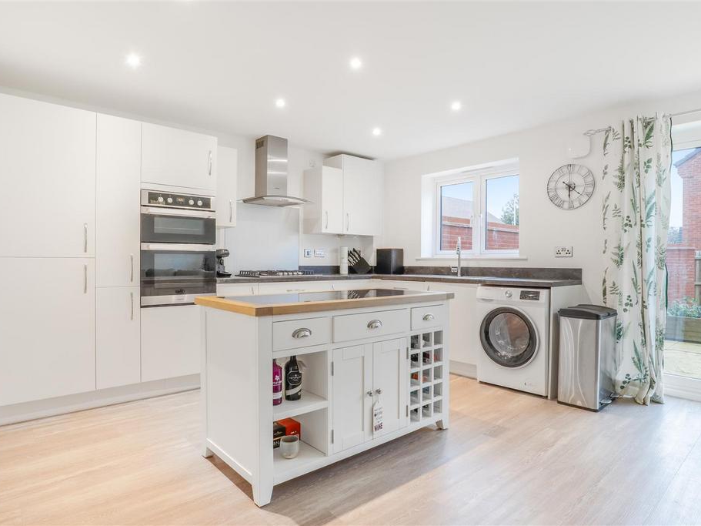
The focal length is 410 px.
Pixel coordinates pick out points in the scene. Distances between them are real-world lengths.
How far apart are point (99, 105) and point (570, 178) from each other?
4.17 meters

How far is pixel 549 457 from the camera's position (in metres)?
2.31

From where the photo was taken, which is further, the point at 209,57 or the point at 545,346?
the point at 545,346

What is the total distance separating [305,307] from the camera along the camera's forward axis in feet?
6.18

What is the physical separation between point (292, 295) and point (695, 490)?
2.13 m

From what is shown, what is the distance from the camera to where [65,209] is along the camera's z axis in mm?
2819

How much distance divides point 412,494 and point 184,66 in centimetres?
287

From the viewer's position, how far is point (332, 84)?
120 inches

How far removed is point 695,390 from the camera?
3329 mm

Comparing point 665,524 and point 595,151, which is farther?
point 595,151

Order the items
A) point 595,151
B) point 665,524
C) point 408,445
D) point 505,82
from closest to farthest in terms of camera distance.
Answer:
point 665,524, point 408,445, point 505,82, point 595,151

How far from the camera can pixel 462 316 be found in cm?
394

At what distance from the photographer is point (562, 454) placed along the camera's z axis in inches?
92.0

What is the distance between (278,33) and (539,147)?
9.32 ft

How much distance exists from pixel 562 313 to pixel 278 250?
2866 mm

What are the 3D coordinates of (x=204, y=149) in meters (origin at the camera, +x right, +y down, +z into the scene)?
(-1.24, -0.96, 3.48)

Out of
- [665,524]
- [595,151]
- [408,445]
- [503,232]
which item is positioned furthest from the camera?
[503,232]

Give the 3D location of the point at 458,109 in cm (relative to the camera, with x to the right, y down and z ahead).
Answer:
(92, -132, 361)

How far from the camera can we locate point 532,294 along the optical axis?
341cm

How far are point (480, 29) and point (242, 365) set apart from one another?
2214 mm

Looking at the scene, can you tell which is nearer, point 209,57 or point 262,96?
point 209,57

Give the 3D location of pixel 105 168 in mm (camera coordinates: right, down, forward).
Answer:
(-1806, -697, 2991)

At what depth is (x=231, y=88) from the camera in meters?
3.11
